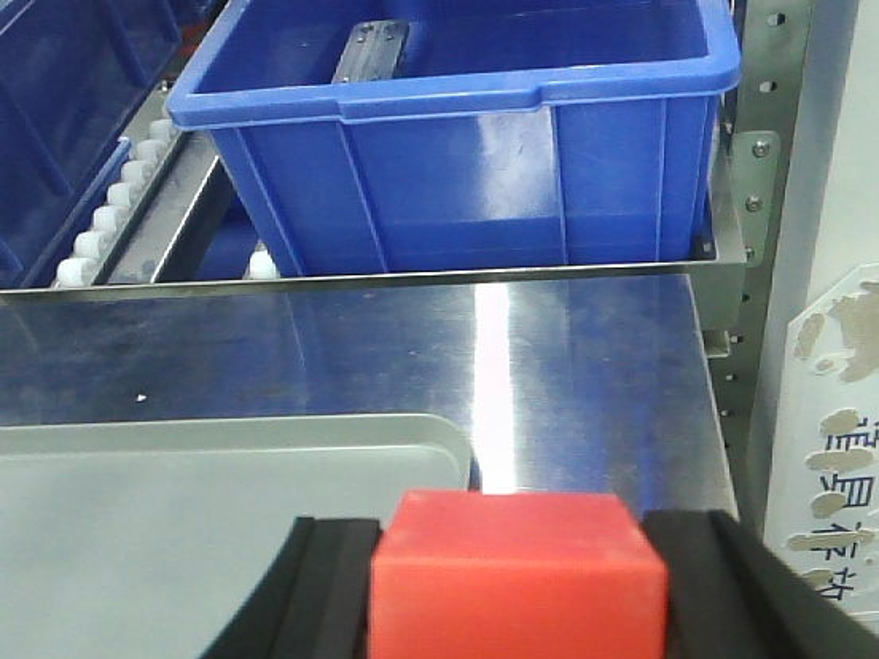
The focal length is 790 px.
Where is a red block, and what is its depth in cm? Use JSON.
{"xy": [513, 621], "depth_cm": 8.9}
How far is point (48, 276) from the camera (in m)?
0.670
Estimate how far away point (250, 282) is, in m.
0.571
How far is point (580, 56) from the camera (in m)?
0.834
